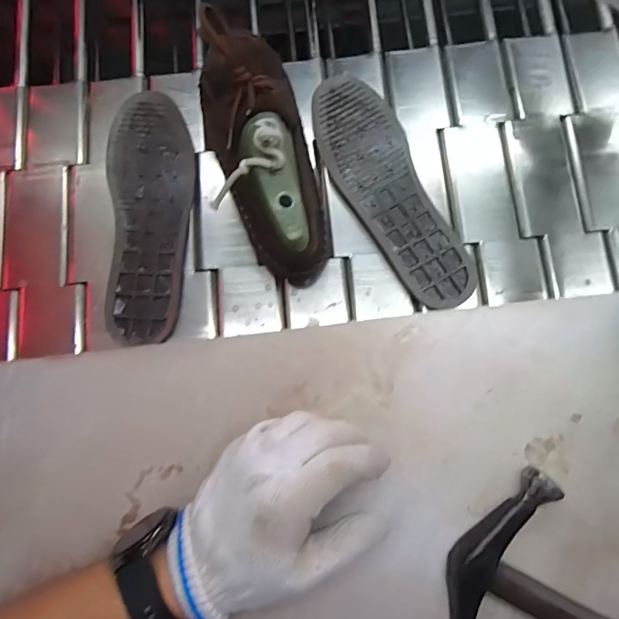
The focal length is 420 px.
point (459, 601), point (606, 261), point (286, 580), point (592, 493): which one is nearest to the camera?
point (286, 580)

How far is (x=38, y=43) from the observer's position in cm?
64.1

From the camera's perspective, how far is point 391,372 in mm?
341

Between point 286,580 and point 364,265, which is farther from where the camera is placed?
point 364,265

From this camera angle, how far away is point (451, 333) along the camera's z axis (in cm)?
34.5

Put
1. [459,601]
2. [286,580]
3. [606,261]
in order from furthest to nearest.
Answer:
1. [606,261]
2. [459,601]
3. [286,580]

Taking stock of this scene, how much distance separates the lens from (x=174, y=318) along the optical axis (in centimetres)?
40.1

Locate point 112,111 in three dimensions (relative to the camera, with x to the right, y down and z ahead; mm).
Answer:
(-204, -205, 438)

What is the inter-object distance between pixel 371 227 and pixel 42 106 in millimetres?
378

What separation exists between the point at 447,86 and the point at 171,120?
0.957 feet

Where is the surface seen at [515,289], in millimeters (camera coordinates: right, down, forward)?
(197, -19, 405)

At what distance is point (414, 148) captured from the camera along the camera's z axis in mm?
434

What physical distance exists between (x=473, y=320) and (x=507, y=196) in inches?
6.29

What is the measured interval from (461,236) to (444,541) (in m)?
0.270

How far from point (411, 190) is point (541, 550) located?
0.324 m

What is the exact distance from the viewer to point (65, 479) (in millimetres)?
331

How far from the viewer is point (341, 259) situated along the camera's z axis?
41.7 cm

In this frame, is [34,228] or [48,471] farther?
[34,228]

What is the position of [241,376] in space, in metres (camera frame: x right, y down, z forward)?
(-0.055, 0.054, 0.342)

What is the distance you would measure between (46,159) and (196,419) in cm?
33.4

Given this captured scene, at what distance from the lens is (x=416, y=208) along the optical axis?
41.5cm

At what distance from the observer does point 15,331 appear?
0.409m

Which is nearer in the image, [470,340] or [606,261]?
[470,340]
